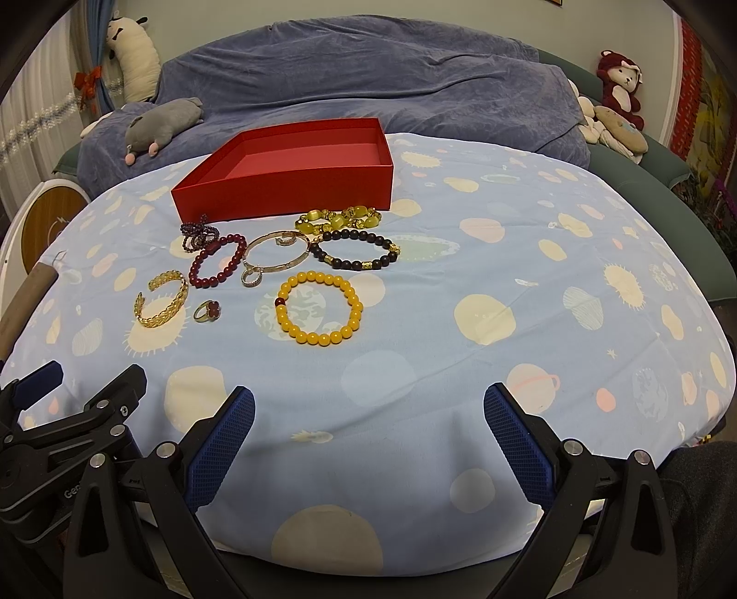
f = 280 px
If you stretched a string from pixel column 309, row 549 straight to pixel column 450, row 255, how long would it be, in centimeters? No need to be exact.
approx. 23 cm
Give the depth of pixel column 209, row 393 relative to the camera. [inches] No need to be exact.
approx. 6 in
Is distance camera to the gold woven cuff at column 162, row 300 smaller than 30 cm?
yes
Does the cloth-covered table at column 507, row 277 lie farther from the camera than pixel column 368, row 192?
no
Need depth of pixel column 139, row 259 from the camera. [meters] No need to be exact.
approx. 0.24 m
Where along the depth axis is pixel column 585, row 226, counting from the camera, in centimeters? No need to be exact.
approx. 28 cm
